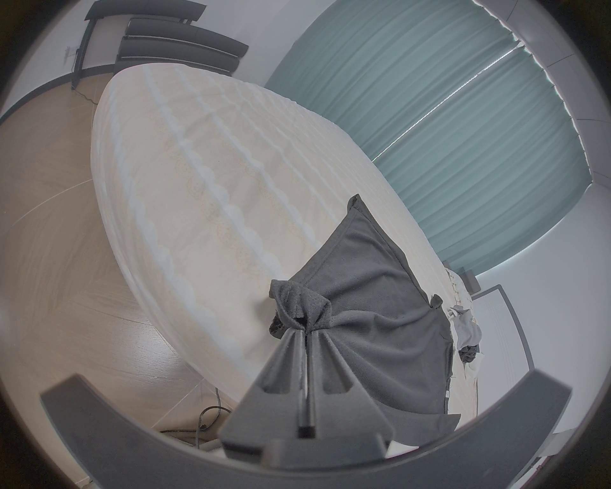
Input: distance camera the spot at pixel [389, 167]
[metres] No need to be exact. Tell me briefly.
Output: It's 1.37 meters away.
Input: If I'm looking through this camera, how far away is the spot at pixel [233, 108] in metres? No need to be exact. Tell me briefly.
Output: It's about 0.25 meters away.
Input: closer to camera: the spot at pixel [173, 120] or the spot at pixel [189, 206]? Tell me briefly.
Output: The spot at pixel [189, 206] is closer to the camera.
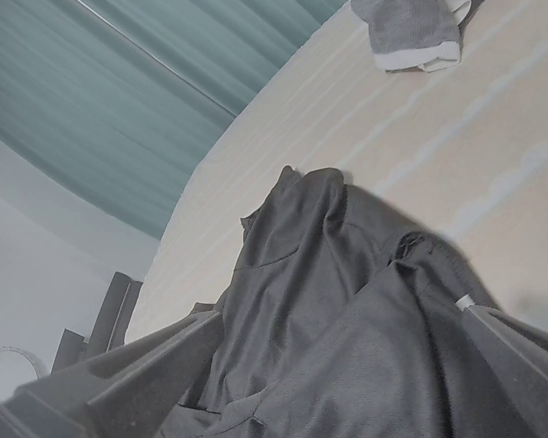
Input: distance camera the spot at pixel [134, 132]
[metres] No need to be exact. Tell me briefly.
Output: It's 1.80 meters away.
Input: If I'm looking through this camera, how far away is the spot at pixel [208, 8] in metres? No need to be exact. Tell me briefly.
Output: It's about 1.17 meters away.
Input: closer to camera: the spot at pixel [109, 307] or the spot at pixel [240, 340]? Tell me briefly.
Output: The spot at pixel [240, 340] is closer to the camera.
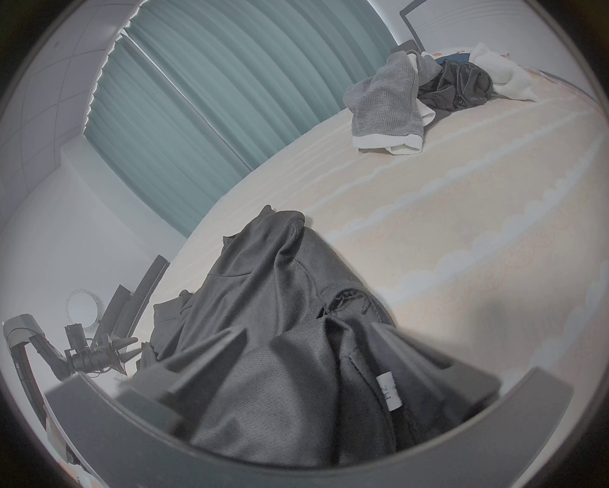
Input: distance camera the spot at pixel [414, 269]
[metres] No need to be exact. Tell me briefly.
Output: It's 0.10 meters away.
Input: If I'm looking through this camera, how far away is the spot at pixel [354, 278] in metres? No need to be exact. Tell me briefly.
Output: It's about 0.11 meters away.
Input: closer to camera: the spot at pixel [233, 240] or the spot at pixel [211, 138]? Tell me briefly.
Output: The spot at pixel [233, 240] is closer to the camera.
